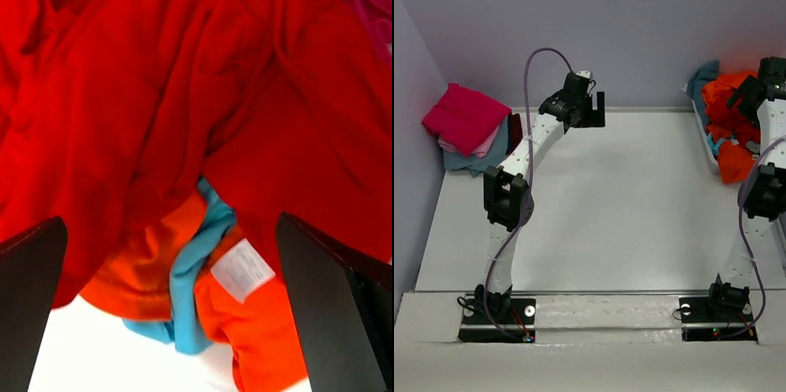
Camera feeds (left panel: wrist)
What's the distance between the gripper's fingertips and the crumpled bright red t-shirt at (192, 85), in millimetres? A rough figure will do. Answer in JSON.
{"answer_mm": 68}

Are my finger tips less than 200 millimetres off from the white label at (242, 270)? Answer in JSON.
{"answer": true}

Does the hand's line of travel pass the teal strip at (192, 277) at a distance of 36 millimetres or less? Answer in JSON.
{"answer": false}

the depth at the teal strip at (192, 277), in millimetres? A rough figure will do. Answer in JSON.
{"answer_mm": 224}

